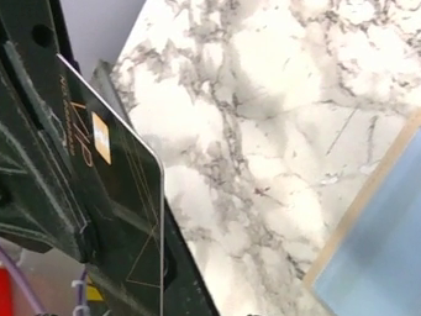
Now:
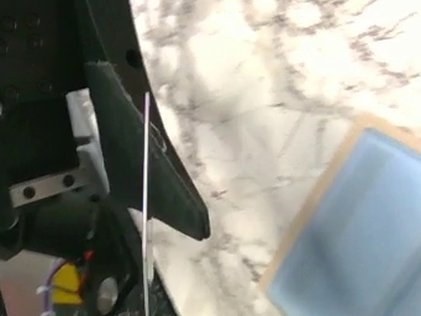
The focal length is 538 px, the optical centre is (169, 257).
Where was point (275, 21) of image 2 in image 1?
[326, 17]
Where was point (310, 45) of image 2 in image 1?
[363, 41]
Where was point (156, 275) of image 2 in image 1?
[194, 271]
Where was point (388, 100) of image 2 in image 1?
out of view
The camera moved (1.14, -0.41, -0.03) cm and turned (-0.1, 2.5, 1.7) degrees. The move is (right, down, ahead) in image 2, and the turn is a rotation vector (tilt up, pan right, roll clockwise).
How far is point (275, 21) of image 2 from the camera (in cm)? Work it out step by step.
Match in image 1: (326, 17)
Lens distortion: small
With the camera's turn undone = (326, 17) rotated by (0.1, -2.5, -1.7) degrees = (294, 14)
Shift in x = 294 - 275 = 19 px
Pixels from centre = 294 - 169 = 125 px
Depth = (focal length · move right - pixels from centre · move ahead) / shift = (538 · 1.14 - 125 · (-0.03)) / 19 = (613.32 - (-3.75)) / 19 = 617.07 / 19 = 32.5 cm
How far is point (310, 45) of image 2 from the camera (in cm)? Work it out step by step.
Match in image 1: (363, 41)
Lens distortion: small
With the camera's turn undone = (363, 41) rotated by (0.1, -2.5, -1.7) degrees = (331, 38)
Shift in x = 331 - 310 = 21 px
Pixels from centre = 331 - 169 = 162 px
Depth = (focal length · move right - pixels from centre · move ahead) / shift = (538 · 1.14 - 162 · (-0.03)) / 21 = (613.32 - (-4.86)) / 21 = 618.18 / 21 = 29.4 cm
